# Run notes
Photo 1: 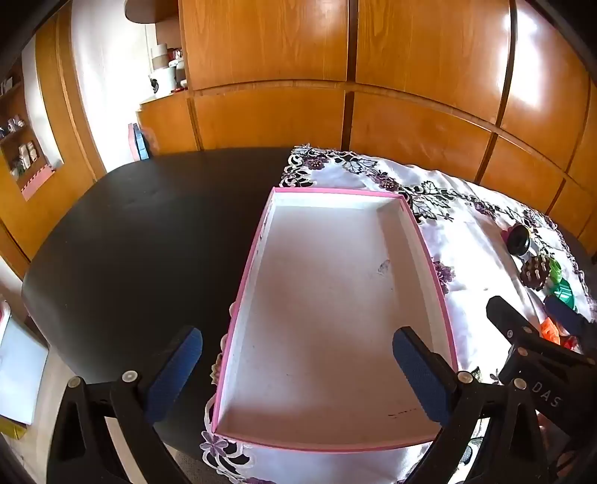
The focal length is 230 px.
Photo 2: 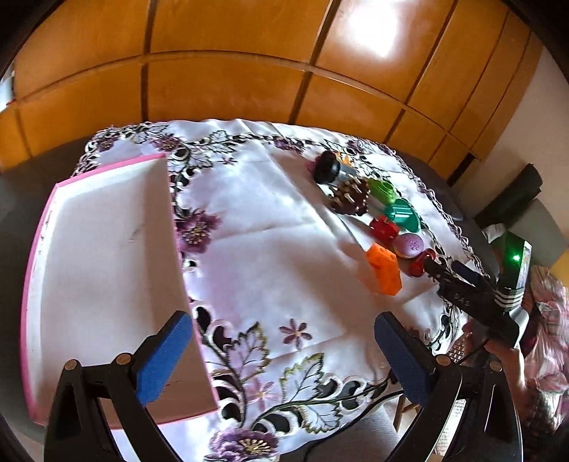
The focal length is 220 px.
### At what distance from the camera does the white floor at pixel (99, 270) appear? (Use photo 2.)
0.163 meters.

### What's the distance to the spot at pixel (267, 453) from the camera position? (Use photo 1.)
The camera is 0.133 meters from the spot at pixel (267, 453).

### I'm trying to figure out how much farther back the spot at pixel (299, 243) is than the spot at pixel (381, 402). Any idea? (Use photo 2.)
The spot at pixel (299, 243) sits 0.092 meters further back.

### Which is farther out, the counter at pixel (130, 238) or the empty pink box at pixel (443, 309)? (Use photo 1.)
It's the counter.

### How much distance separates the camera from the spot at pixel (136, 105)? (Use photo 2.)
The depth is 0.327 meters.

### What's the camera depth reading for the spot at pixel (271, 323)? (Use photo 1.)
It's 0.208 meters away.

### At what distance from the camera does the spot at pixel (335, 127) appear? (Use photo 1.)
Its depth is about 0.455 meters.

